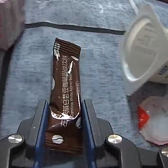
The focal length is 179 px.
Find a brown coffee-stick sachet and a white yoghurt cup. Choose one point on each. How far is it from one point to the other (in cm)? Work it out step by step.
Brown coffee-stick sachet: at (65, 91), depth ~ 12.8 cm
White yoghurt cup: at (156, 52), depth ~ 12.0 cm
Offset across the image ~ 7.3 cm
Depth offset = 12.8 - 12.0 = 0.8 cm
Straight-line distance = sqrt(offset across the image**2 + depth offset**2) = sqrt(7.3**2 + 0.8**2) = 7.3 cm
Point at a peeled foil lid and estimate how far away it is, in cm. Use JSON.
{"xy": [157, 121], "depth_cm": 12.9}
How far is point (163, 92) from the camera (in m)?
0.15
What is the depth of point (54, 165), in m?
0.10
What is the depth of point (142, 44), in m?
0.14
